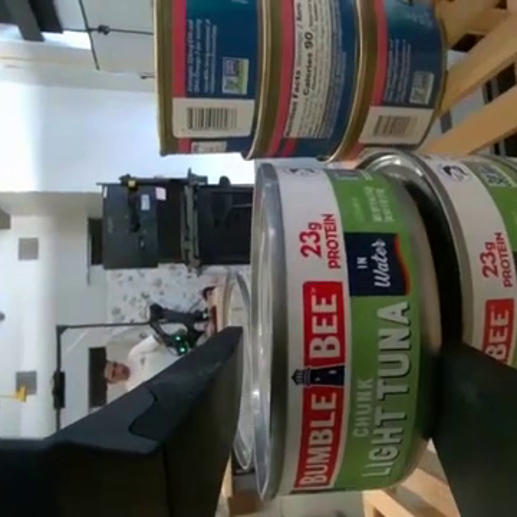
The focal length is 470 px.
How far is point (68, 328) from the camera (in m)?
3.25
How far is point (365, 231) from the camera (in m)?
0.09
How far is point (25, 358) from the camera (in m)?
3.76
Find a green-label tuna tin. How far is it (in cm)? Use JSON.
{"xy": [343, 308], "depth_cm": 8.6}
